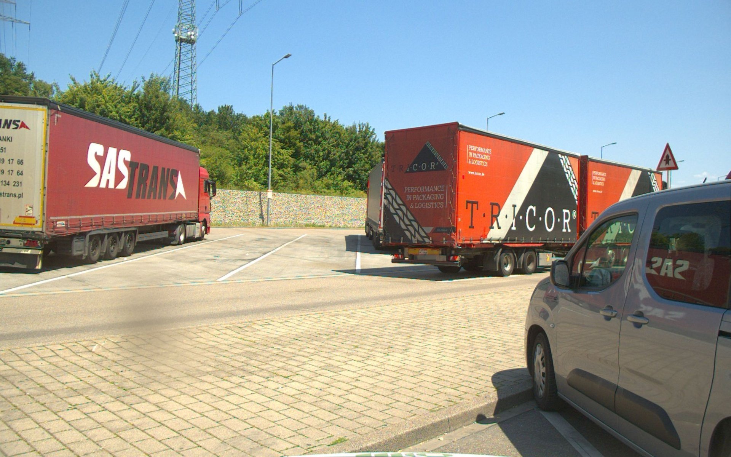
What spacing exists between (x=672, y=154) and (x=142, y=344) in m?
15.2

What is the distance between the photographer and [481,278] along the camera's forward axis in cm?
1724

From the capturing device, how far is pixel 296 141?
184 ft

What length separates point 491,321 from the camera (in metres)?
8.99

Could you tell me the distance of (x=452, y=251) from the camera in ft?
56.1

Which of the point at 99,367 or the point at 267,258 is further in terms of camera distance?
the point at 267,258

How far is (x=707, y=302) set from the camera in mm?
3081

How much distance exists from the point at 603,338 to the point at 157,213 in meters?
20.7

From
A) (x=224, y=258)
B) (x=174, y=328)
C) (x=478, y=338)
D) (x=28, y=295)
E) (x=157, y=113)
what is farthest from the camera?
(x=157, y=113)

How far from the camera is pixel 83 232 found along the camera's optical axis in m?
16.9

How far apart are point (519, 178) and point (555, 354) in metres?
14.3

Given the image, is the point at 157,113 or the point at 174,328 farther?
the point at 157,113

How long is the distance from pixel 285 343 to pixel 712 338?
16.1 ft

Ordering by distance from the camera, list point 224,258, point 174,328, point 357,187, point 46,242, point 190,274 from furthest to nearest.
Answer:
point 357,187
point 224,258
point 190,274
point 46,242
point 174,328

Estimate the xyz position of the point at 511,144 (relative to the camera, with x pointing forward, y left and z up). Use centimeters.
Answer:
(1844, -419, 231)

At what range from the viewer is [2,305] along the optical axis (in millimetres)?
10516

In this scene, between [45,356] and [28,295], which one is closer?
[45,356]

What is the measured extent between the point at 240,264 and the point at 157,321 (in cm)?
1075

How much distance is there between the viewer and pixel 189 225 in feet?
88.5

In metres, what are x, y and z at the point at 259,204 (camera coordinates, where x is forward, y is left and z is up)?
(48.21, 8.80, 1.53)

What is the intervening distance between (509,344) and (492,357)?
84 cm

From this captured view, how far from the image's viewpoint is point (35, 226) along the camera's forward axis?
1474cm

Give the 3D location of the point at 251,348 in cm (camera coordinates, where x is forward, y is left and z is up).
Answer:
(659, 128, -126)
